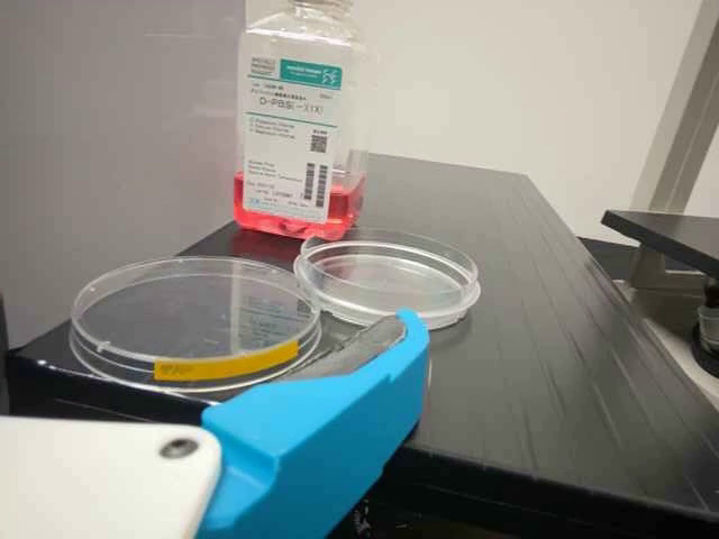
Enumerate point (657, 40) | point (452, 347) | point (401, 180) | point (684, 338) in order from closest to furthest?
point (452, 347)
point (684, 338)
point (401, 180)
point (657, 40)

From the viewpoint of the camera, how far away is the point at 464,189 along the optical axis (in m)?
0.52

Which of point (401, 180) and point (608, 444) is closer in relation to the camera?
point (608, 444)

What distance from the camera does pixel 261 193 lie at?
0.30 meters

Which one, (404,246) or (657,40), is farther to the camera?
(657,40)

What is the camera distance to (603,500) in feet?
0.46

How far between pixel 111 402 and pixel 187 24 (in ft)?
0.81

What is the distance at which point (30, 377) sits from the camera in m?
0.16

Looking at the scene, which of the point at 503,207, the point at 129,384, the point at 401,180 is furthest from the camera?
the point at 401,180

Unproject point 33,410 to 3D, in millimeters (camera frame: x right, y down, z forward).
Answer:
(-110, 48, 166)

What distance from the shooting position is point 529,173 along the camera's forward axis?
3.302 feet

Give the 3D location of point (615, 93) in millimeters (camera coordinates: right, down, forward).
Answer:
(475, -326, 923)

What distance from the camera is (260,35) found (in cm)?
27.1

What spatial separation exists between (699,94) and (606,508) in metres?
0.39

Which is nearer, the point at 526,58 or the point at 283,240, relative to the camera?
the point at 283,240

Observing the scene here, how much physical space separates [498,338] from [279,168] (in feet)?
0.53

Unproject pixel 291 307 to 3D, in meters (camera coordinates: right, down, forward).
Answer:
(-0.030, 0.017, 0.211)

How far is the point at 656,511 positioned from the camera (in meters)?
0.14

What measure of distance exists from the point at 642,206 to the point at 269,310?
1.226 feet

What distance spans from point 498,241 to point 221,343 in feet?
0.78

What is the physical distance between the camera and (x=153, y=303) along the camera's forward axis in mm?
201

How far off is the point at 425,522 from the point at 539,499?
0.114ft

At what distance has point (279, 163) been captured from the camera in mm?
293
